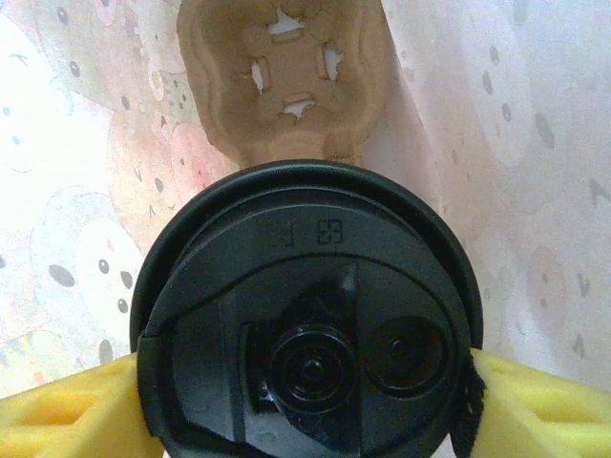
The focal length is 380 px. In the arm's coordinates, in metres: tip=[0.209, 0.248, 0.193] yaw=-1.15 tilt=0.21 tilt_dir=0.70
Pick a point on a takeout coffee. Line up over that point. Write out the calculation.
Takeout coffee: pixel (305, 324)
Where the gripper would land: (307, 371)
Error right in the picture: about 0.000 m
Error up in the picture: about 0.020 m
Picture right, in the arm's axes = (cos(yaw), sin(yaw)) = (cos(-1.15), sin(-1.15)) = (0.408, -0.913)
Picture up, in the arm's axes = (-sin(yaw), cos(yaw)) = (0.913, 0.408)
Move = error right * picture right + error up * picture up = 0.000 * (0.408, -0.913) + 0.020 * (0.913, 0.408) = (0.018, 0.008) m
New position = tip + move = (0.209, 0.248) + (0.018, 0.008) = (0.227, 0.256) m
Length of the move = sqrt(0.018^2 + 0.008^2) = 0.01970 m
Lined up already (within 0.02 m)? 0.01970 < 0.02, so yes
